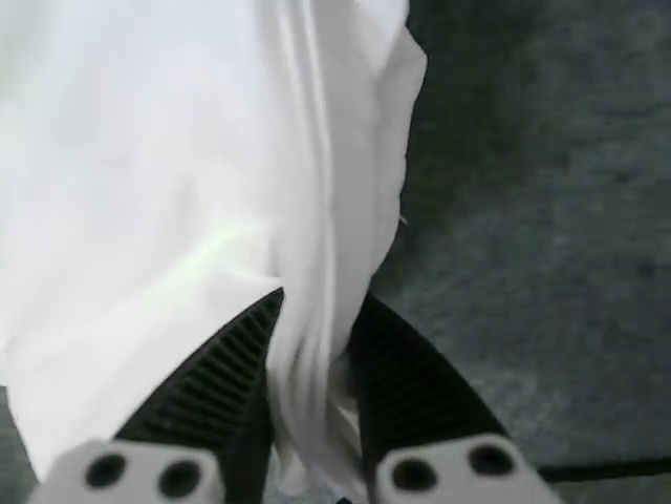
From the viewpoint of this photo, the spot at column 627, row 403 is 152 mm away.
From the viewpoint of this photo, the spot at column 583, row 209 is 137 mm away.
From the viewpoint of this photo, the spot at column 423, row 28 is 132 mm away.
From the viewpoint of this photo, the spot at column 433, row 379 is 95 mm away.
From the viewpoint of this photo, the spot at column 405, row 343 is 107 mm away.
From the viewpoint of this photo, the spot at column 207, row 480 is 72 mm away.
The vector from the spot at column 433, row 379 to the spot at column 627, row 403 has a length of 97 mm.
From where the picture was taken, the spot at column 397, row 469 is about 74 mm away.
